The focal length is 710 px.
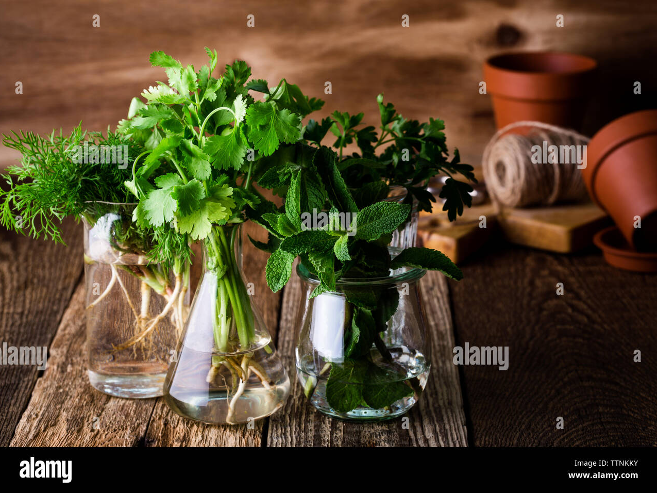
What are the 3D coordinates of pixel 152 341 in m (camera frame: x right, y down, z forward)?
(-0.16, 0.09, 0.65)

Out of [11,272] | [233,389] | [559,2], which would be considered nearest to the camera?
[233,389]

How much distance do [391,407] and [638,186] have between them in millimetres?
549

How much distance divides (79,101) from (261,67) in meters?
0.37

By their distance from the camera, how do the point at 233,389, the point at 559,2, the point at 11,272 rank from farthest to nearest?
1. the point at 559,2
2. the point at 11,272
3. the point at 233,389

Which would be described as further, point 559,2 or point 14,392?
point 559,2

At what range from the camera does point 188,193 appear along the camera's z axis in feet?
1.64

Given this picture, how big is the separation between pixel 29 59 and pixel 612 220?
1.10m

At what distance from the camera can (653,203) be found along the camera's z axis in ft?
3.05

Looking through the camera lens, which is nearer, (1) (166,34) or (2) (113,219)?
(2) (113,219)

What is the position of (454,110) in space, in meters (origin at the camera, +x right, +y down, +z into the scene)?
(0.25, -0.27, 1.42)

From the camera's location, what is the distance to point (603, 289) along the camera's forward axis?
0.90 meters

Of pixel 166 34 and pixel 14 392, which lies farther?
pixel 166 34

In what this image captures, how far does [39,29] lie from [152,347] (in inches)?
37.5

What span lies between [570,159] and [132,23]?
84 centimetres

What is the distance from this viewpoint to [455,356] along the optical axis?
735 millimetres

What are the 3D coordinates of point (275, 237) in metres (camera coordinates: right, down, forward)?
(-0.04, -0.01, 0.59)

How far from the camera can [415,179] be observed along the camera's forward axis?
1.98 feet

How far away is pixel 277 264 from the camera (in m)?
0.53

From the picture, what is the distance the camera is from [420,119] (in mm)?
1419

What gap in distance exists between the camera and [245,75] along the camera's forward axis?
548mm

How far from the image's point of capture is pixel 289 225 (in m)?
0.52

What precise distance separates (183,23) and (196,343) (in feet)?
3.08
